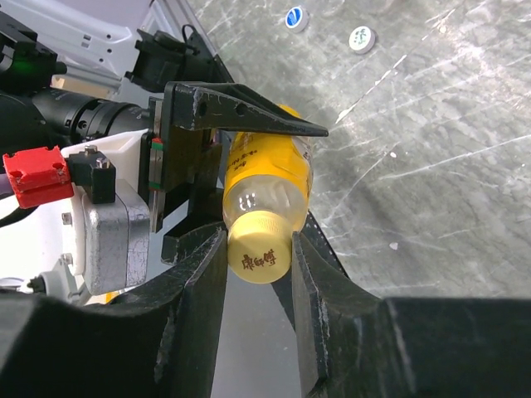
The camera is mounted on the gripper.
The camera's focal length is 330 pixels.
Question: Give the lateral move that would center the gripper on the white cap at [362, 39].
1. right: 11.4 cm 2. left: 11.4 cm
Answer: 1

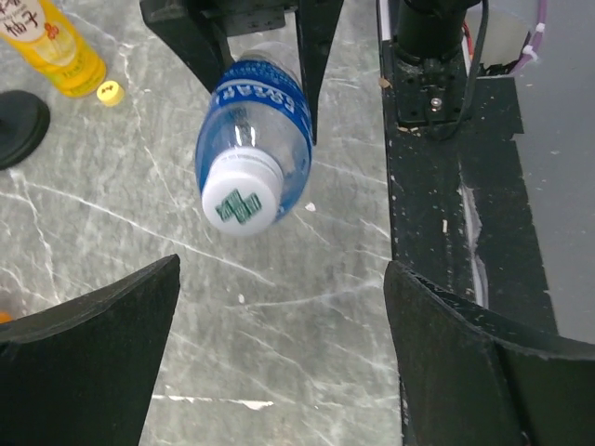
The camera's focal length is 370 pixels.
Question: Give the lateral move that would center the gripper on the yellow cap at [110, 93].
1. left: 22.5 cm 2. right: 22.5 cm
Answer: 1

